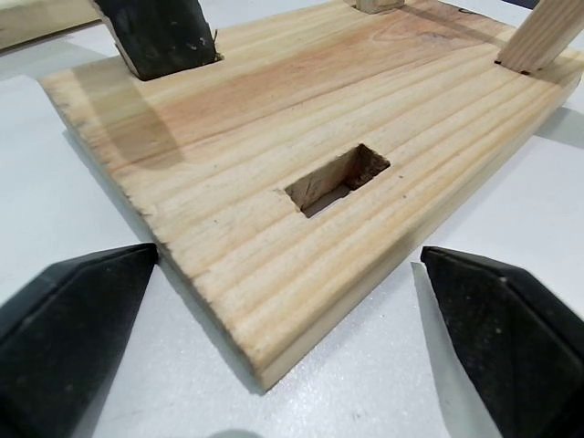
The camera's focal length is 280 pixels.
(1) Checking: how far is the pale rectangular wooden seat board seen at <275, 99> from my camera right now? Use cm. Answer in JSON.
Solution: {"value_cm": 11.4}
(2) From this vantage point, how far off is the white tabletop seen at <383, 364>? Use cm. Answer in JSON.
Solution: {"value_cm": 8.4}
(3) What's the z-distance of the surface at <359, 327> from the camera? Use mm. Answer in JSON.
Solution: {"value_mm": 91}
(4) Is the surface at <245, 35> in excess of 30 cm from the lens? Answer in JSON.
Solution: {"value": false}
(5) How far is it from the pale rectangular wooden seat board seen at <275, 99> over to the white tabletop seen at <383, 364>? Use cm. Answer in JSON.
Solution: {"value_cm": 10.6}
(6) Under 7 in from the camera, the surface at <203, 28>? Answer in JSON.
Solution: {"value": true}
